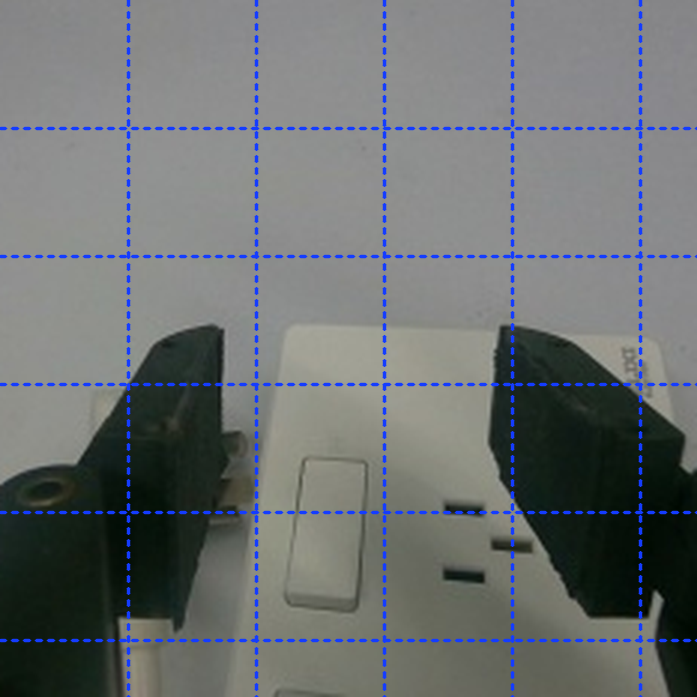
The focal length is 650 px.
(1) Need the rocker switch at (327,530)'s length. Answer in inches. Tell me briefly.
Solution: It's about 1.2 inches long.
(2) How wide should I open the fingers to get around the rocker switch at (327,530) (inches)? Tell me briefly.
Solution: The rocker switch at (327,530): about 0.5 inches.
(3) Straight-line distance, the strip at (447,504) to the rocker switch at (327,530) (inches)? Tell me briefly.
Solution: Approximately 1.0 inches.
